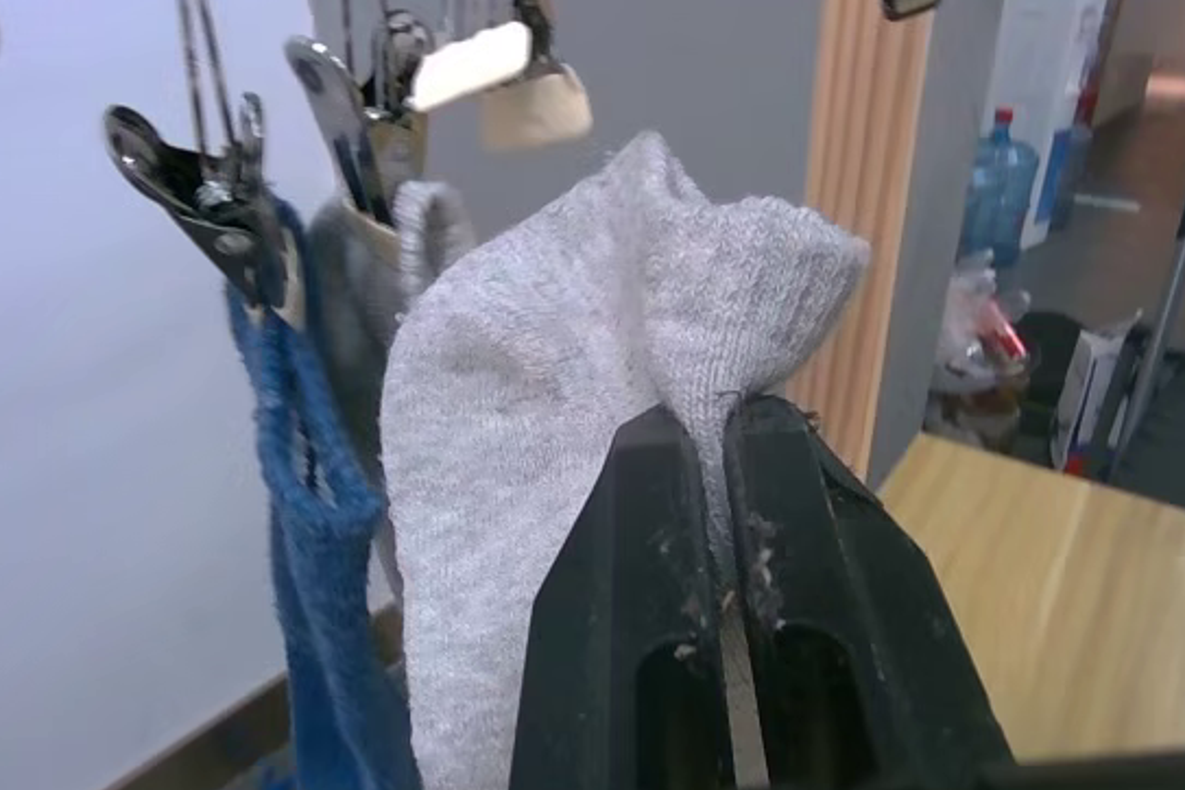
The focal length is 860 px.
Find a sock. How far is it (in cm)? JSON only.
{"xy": [581, 350], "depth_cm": 12.3}
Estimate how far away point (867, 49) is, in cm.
33.0
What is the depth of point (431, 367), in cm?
13.0
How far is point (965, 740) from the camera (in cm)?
5.9
